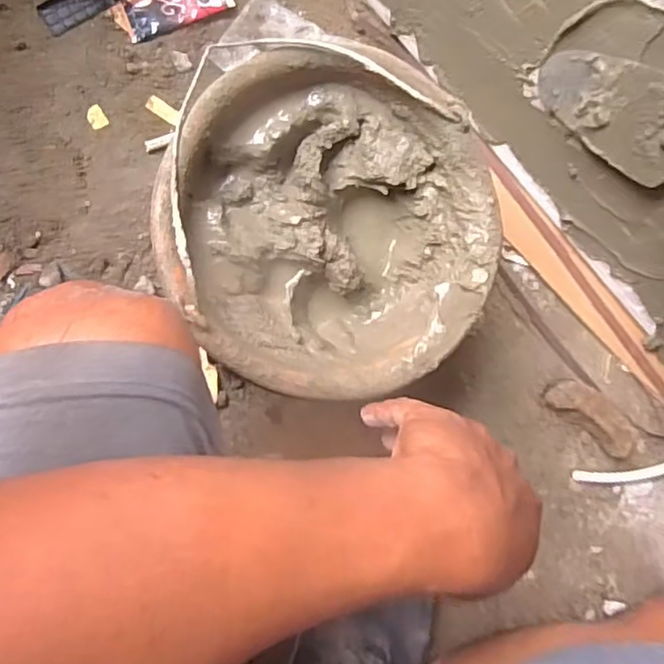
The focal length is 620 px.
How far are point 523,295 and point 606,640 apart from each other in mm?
341

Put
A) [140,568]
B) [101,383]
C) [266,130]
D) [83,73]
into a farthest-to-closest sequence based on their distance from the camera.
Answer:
1. [83,73]
2. [266,130]
3. [101,383]
4. [140,568]

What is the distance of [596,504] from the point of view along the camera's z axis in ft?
2.450

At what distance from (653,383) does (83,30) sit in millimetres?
681

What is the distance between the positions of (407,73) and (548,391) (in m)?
0.374

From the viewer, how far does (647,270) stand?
0.676 m

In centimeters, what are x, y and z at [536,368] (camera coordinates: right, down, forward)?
(19.5, 2.5, 70.5)

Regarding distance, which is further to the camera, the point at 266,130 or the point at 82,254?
the point at 82,254

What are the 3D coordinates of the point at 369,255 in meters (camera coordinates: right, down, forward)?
(0.028, -0.068, 0.538)

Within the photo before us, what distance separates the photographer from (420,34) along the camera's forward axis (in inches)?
23.52

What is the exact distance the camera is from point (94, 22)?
523 millimetres

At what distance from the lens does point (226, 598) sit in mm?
244

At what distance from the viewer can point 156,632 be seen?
226 mm

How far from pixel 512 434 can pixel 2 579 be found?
56.2 cm

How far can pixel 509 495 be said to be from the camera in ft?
1.107

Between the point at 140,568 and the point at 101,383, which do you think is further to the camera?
the point at 101,383

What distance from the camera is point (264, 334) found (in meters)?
0.477

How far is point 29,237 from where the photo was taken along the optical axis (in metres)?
0.542

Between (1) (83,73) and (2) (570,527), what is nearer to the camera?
(1) (83,73)

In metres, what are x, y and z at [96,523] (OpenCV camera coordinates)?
(-0.083, 0.065, 0.222)

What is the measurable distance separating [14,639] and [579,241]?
0.624 m

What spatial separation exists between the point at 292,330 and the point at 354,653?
290 mm

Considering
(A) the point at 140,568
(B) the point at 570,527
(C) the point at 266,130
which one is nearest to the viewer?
(A) the point at 140,568
